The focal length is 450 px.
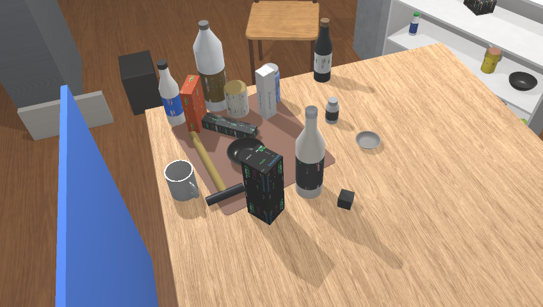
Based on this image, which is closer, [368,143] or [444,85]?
[368,143]

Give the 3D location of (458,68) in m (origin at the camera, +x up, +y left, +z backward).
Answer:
(0.306, -0.674, -1.609)

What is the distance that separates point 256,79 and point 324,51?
27.6cm

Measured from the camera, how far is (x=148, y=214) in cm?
237.9

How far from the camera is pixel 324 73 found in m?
1.558

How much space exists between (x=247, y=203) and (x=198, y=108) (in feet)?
1.266

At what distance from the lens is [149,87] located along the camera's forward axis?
2.794m

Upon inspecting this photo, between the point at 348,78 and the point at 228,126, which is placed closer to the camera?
the point at 228,126

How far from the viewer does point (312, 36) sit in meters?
2.636

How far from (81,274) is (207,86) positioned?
0.673 meters

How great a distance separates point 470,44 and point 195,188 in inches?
76.04

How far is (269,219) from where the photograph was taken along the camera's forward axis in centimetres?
117.2

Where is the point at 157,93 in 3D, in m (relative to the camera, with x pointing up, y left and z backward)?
(0.386, 0.729, -2.842)

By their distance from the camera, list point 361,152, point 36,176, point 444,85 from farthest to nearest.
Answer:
point 36,176 > point 444,85 > point 361,152

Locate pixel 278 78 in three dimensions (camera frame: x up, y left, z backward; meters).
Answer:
(0.243, -0.024, -1.451)

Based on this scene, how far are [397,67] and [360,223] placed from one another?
706 millimetres

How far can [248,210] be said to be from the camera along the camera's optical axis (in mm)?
1212

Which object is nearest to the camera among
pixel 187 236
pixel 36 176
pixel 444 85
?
pixel 187 236

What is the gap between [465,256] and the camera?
110.7 cm

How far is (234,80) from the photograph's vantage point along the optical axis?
56.59 inches

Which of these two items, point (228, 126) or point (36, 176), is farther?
point (36, 176)

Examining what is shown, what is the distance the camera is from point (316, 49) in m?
1.501

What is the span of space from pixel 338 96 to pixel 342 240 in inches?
22.37
